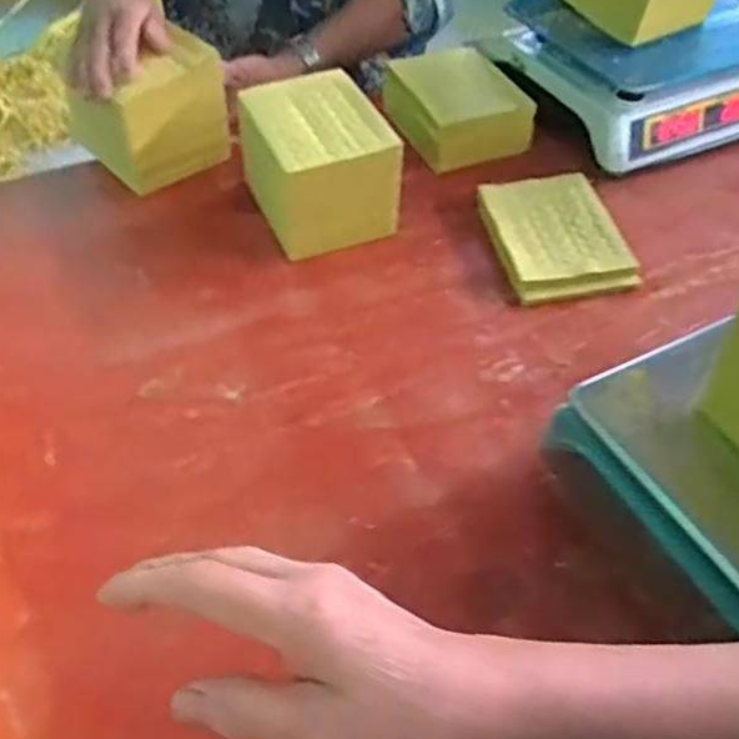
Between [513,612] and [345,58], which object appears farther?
[345,58]

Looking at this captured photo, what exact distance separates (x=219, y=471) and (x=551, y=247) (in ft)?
1.285

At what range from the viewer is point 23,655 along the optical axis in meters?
0.526

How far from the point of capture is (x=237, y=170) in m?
0.926

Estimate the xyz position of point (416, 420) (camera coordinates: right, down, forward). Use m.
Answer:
(0.039, 0.043, 0.658)

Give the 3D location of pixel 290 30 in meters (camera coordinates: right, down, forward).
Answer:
(-0.103, -0.440, 1.070)

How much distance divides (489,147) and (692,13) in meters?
0.377

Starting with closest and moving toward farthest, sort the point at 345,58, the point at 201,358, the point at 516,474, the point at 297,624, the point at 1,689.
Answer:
the point at 297,624 < the point at 1,689 < the point at 516,474 < the point at 201,358 < the point at 345,58

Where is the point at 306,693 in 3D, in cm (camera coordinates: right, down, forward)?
(-2.4, 12.3, 29.3)

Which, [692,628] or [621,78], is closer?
[692,628]

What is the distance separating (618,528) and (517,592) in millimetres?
87

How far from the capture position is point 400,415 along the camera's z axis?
65.8 centimetres

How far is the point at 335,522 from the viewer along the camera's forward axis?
0.593 m

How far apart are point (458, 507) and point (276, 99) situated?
0.441 m

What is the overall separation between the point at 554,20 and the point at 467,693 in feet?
2.774

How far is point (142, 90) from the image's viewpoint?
808 mm

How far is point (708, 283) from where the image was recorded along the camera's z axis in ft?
2.523

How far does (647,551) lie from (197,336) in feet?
1.387

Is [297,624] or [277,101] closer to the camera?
[297,624]

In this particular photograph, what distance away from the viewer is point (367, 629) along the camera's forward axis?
11.85 inches

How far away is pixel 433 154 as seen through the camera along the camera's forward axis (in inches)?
35.37

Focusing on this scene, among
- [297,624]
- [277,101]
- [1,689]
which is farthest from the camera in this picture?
[277,101]

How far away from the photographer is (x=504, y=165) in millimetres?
867
